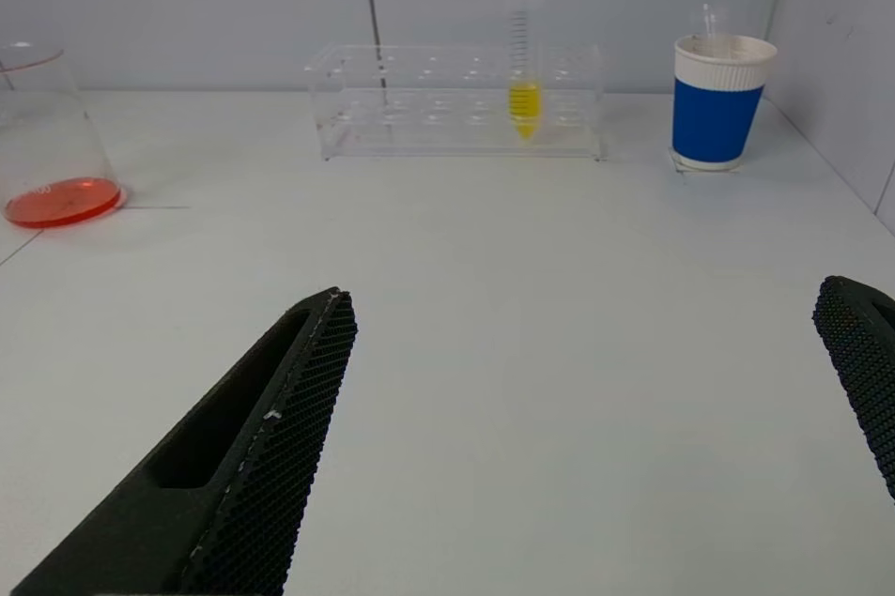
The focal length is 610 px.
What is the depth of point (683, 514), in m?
0.25
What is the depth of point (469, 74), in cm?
64.2
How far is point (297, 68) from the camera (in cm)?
64.7
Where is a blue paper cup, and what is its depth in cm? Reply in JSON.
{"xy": [723, 62], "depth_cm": 44.1}
